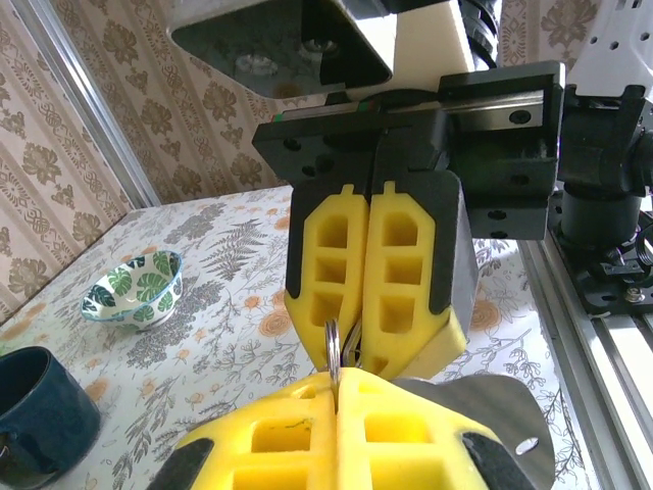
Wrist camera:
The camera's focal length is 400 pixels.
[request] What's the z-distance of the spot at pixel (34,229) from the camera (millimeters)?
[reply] Approximately 648 mm
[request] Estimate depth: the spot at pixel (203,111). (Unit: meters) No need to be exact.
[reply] Approximately 0.73 m
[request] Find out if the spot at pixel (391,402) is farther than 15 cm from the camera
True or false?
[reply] False
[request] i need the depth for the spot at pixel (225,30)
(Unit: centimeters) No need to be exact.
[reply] Approximately 8 cm
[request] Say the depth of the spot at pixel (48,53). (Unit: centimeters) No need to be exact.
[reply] Approximately 69 cm
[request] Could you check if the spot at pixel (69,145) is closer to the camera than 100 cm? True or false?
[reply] True
